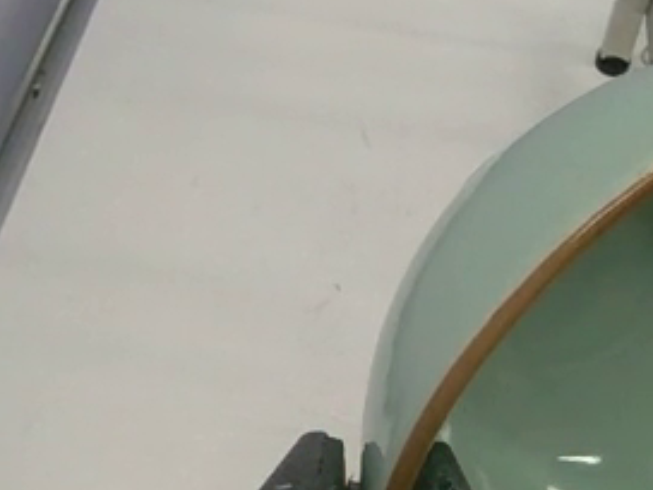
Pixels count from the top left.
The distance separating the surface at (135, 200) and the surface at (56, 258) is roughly 5.8 centimeters.
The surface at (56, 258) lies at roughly 60.0 centimeters from the camera.
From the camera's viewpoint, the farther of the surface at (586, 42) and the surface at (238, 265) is the surface at (586, 42).
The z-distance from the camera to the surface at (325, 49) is 70.4 centimeters.
